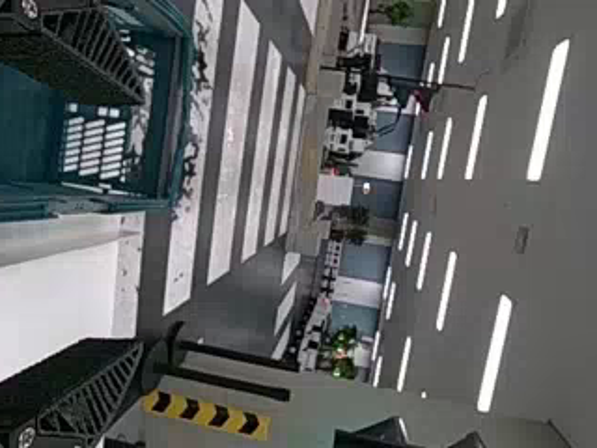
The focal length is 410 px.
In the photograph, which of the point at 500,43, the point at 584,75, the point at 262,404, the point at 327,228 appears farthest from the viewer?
the point at 327,228

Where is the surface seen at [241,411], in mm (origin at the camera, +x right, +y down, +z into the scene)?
(-346, 1138, 2446)

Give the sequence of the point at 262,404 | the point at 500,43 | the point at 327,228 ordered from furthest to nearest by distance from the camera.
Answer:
the point at 327,228, the point at 500,43, the point at 262,404

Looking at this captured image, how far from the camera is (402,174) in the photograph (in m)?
14.679

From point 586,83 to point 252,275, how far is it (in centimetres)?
368.5

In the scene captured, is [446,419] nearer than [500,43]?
Yes

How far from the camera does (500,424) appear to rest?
2736 mm

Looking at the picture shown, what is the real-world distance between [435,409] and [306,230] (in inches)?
180.53

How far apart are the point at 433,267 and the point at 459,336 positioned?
243.8 centimetres

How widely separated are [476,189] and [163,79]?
594.3 centimetres

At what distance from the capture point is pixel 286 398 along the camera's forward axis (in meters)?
2.346

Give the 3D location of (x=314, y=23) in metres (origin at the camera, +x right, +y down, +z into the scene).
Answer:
(0.237, -3.027, 6.058)

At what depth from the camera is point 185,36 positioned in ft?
1.436

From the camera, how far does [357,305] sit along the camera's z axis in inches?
608.55

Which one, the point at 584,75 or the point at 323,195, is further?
the point at 323,195

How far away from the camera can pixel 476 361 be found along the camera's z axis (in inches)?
178.69

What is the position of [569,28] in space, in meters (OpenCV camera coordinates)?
(2.461, -1.773, 3.649)

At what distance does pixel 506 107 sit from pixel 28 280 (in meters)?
5.647

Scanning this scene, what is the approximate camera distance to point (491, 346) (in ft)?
13.347

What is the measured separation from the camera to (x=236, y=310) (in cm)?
430.2

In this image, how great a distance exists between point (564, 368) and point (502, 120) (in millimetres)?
3321

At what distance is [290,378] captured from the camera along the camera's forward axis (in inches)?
118.20

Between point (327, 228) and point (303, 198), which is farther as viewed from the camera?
point (327, 228)
